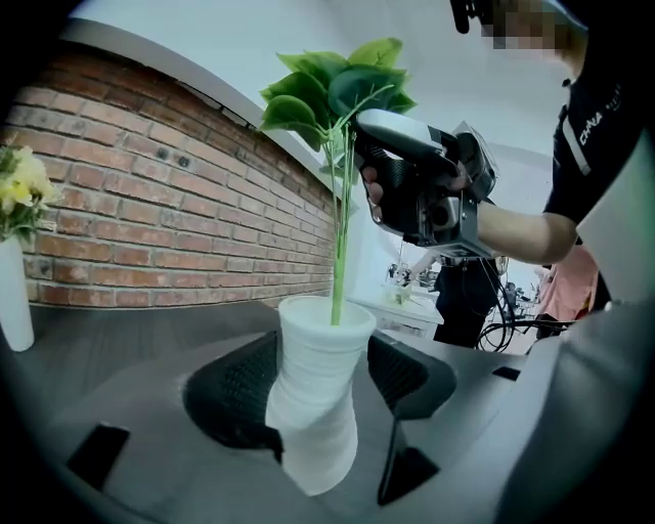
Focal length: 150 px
More than 2 meters between the camera and the surface at (x=301, y=204)?
Answer:
no
Could you estimate how far the surface at (x=323, y=259) is from the camera? Answer in m.
Answer:
1.081 meters
What's the camera depth reading for the surface at (x=438, y=208)? Answer in m.
Answer:
0.129 meters
From this vantage point, how far off is the surface at (x=455, y=208)? Answer in m.
Answer:
0.114 meters
Quick one: depth of the surface at (x=260, y=322)? Answer in m.
Answer:
0.444 meters
i need the depth for the surface at (x=375, y=241)
Answer in m.
Answer:
1.407 meters
From this vantage point, how far off is the surface at (x=314, y=273)? Answer in m.
Answer:
1.009 meters
In the actual world, the surface at (x=455, y=208) is how far from the surface at (x=323, y=259)? Answer in m.
Answer:
0.978 meters
